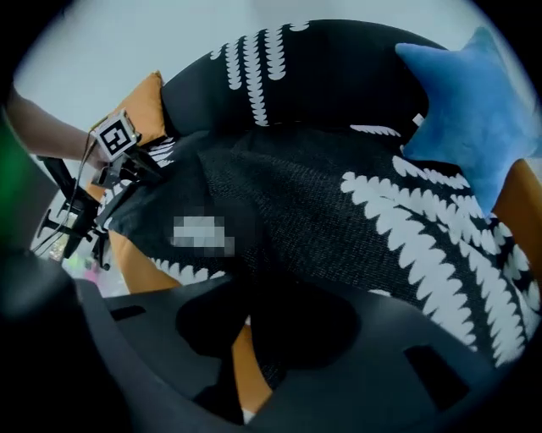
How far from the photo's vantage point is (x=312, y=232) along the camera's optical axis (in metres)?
0.126

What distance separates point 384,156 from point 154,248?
0.372 metres

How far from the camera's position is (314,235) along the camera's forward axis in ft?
0.410

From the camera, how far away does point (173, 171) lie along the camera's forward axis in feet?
0.845

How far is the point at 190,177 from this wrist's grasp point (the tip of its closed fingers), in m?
0.219

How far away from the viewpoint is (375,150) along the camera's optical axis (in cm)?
17.0

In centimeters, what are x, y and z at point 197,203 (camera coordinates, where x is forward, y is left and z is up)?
(16.4, 10.3, 1.4)

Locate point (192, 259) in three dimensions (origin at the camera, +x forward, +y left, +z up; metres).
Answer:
(0.128, 0.090, -0.052)

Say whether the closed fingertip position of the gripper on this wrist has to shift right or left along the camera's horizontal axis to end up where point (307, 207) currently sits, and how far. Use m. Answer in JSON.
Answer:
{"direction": "right", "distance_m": 0.047}

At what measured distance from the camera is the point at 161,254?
0.130 m

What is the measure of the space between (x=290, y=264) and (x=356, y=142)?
0.239 meters

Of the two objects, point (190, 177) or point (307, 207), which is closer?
point (307, 207)

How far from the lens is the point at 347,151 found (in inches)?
7.03

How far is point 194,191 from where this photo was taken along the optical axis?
18.4 cm

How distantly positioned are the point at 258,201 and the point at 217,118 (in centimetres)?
41.8

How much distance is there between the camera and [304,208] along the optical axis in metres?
0.138

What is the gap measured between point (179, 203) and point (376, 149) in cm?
34.4

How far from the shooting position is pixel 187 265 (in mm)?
125

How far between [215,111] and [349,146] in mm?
426

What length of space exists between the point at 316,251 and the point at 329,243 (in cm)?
1.6

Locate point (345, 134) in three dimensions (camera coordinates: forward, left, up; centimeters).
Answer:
(21.6, -15.1, 16.1)
